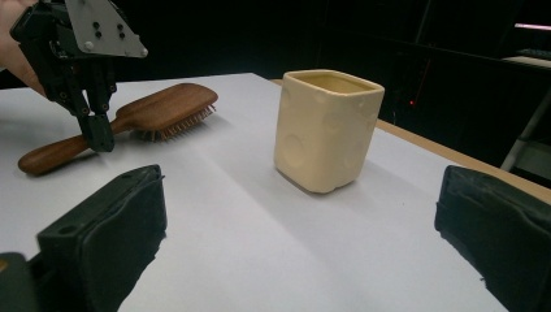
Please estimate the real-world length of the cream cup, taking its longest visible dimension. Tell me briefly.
137 mm.
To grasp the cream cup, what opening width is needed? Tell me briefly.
The cream cup: about 96 mm.
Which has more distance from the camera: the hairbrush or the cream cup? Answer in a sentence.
The hairbrush is deeper.
